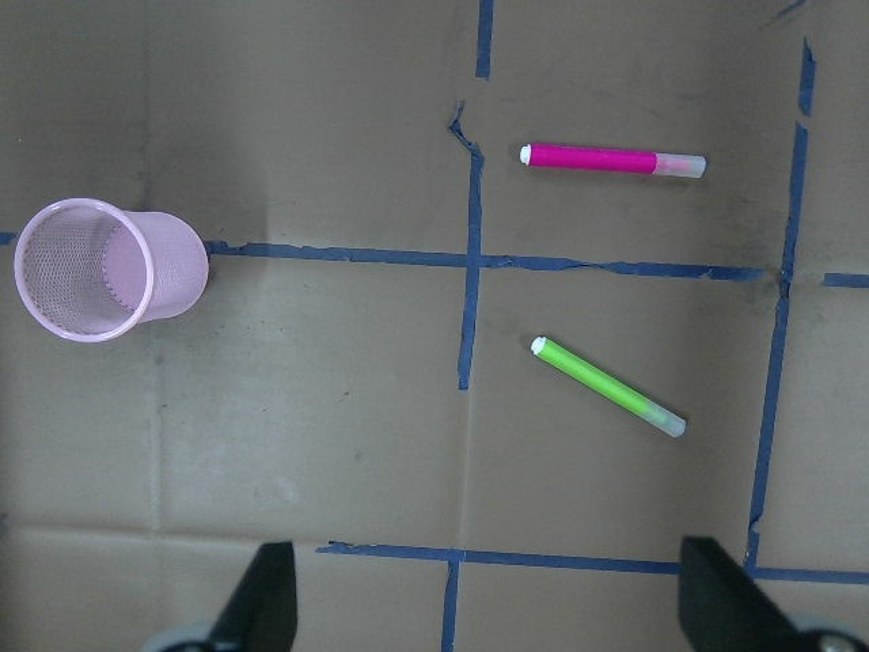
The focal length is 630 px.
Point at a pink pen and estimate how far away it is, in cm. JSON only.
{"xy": [538, 155], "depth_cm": 46.0}
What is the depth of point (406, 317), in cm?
48.8
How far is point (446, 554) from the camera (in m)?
0.511
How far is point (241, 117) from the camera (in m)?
0.472
